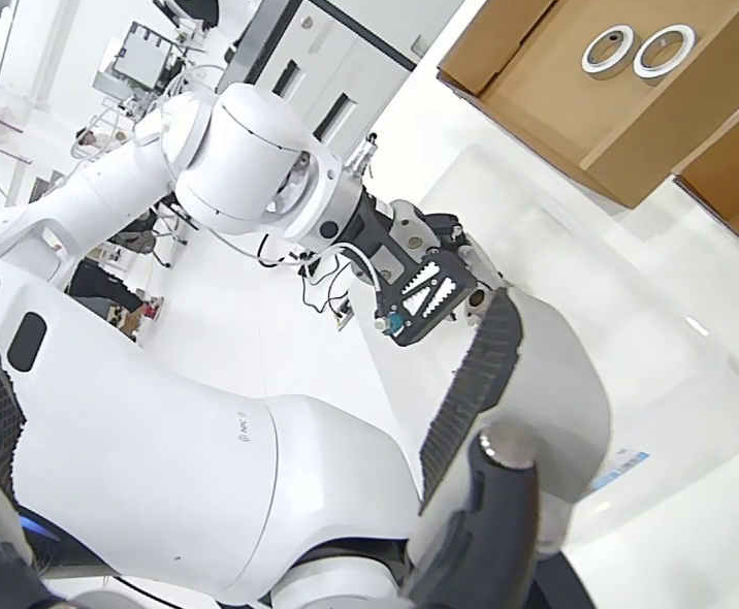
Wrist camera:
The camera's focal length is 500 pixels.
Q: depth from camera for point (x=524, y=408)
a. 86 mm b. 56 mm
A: a.
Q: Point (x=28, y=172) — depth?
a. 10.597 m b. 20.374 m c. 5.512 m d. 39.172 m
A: c.
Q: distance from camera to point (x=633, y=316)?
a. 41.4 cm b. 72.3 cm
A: a.
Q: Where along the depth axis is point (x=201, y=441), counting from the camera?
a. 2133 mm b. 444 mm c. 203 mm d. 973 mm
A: b.
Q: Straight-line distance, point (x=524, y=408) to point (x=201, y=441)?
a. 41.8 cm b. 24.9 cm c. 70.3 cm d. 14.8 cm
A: a.
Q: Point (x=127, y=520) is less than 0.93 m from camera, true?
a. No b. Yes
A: b.
